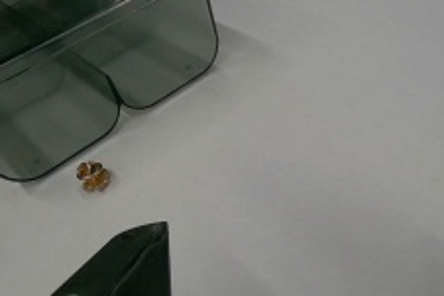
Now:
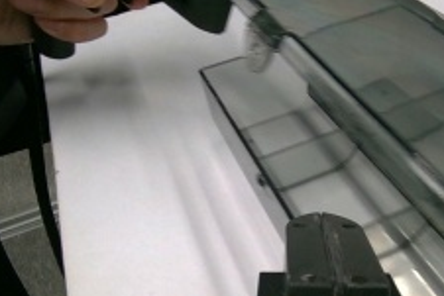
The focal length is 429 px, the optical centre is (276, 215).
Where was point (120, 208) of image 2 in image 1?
out of view
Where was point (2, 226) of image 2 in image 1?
out of view
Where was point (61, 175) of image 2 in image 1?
out of view
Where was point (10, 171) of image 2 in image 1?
out of view
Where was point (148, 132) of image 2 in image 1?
out of view
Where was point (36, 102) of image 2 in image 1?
out of view
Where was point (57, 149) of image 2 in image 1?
out of view
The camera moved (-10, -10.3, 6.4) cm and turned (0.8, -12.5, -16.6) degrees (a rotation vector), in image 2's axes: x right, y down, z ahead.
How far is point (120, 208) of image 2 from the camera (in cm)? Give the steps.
Match in image 1: out of view, so can't triangulate
Depth by eye ≈ 22.8 cm
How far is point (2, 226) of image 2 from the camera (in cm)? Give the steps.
Match in image 1: out of view, so can't triangulate
Depth by eye ≈ 120.7 cm
